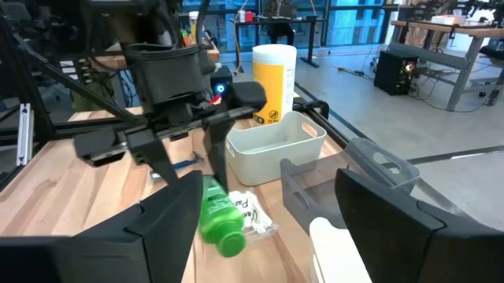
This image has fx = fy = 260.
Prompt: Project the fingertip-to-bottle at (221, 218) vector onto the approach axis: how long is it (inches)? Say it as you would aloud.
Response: Three inches.

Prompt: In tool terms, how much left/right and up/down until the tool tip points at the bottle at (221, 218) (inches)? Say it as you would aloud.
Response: Left by one inch, down by three inches.

